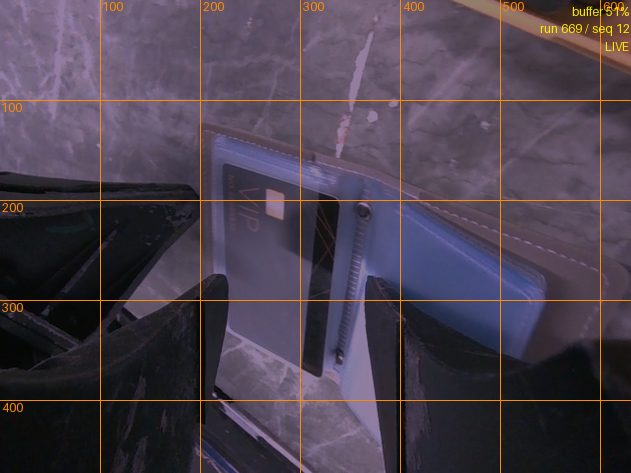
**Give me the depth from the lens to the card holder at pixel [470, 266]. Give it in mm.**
approx. 127 mm

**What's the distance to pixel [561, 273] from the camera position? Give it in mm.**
approx. 126 mm

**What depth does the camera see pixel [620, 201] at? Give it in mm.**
approx. 111 mm

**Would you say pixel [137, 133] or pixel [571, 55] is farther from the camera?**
pixel [137, 133]

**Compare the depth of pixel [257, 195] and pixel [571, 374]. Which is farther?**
pixel [257, 195]

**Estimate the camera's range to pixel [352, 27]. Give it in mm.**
approx. 134 mm

